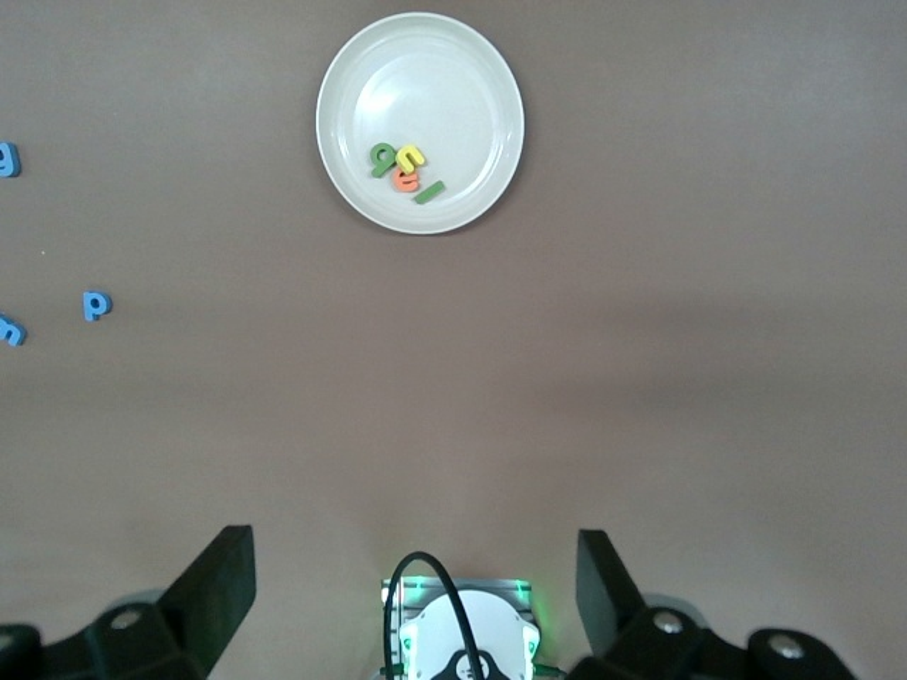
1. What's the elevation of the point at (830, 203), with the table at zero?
0 mm.
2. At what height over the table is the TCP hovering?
447 mm.
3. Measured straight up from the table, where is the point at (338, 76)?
18 mm.
